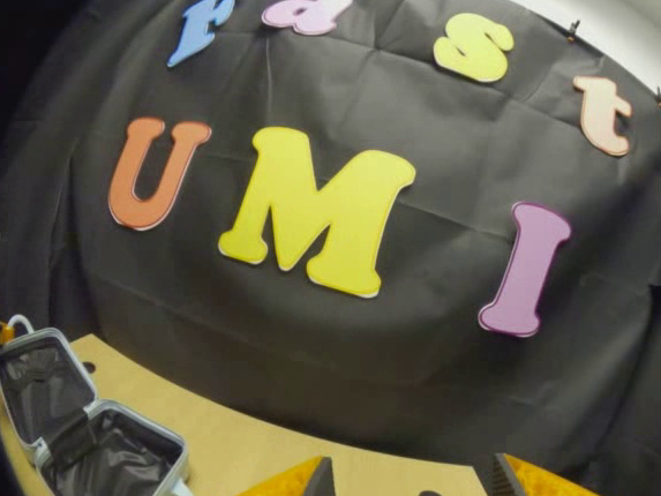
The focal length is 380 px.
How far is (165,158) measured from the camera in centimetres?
81.0

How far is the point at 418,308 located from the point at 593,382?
0.50 m

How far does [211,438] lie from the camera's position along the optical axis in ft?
2.09

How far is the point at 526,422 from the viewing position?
70.5cm

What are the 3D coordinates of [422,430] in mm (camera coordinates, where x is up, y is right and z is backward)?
(-451, 195, -724)

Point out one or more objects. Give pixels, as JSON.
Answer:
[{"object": "suitcase", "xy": [82, 435]}]

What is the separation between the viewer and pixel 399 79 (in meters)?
0.80

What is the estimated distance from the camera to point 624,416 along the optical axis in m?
0.65

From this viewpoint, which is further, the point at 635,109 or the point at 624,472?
the point at 635,109

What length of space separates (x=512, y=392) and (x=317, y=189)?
26.15 inches

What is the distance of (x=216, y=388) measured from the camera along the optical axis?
0.81 meters

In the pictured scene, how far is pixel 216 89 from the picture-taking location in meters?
0.82

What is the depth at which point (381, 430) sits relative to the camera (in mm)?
734

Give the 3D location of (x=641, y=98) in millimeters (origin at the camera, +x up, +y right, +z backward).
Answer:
(606, 871, -788)

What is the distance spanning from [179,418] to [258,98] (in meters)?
0.81

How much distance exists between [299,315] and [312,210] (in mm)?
242
